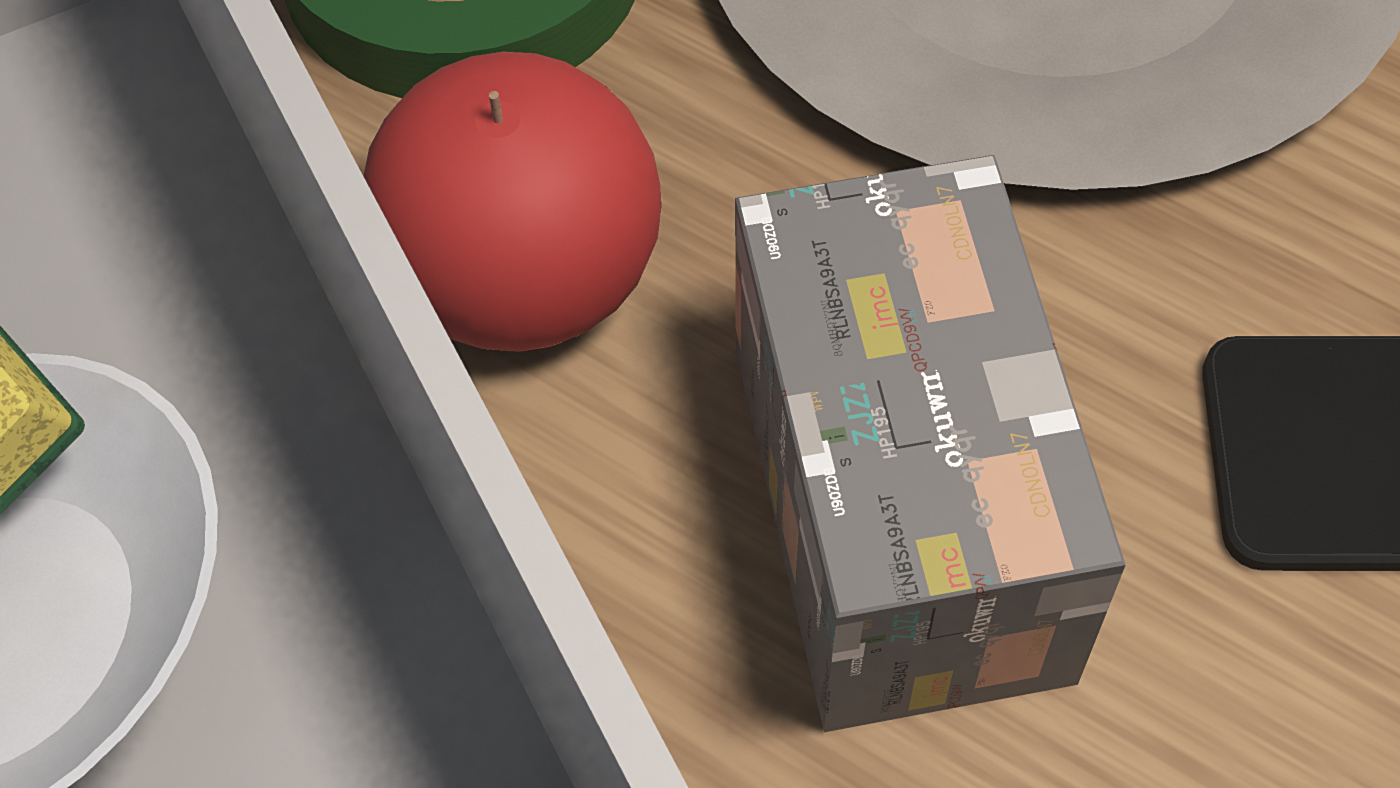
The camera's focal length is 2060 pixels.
The distance from the camera to the box at [918, 443] is 476mm.
The estimated depth of the spot at [735, 155] from the camera is 610mm.
The z-distance from the camera to the spot at [841, 287] is 497mm.
The spot at [728, 258] sits 592mm from the camera.
